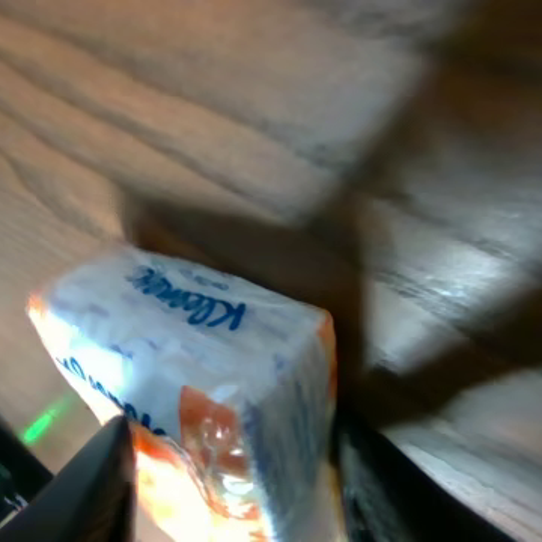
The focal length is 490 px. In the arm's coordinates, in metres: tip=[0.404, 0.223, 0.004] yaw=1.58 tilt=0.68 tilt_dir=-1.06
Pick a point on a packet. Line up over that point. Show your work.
Packet: pixel (187, 351)
Going straight down, the gripper lands at: (223, 448)
Gap right in the image ≈ -0.007 m
Gap up in the image ≈ 0.026 m
Image right, in the arm's axes = (cos(yaw), sin(yaw)) = (cos(1.58), sin(1.58)) = (-0.009, 1.000)
Image up, in the arm's axes = (-sin(yaw), cos(yaw)) = (-1.000, -0.009)
Move = gap right × image right + gap up × image up = -0.007 × (-0.009, 1.000) + 0.026 × (-1.000, -0.009) = (-0.026, -0.007) m
Target = tip + move = (0.404, 0.223) + (-0.026, -0.007) = (0.378, 0.216) m
Length of the move = √((-0.026)² + (-0.007)²) = 0.027 m
Lined up already (within 0.02 m)? 0.027 ≥ 0.02, so no
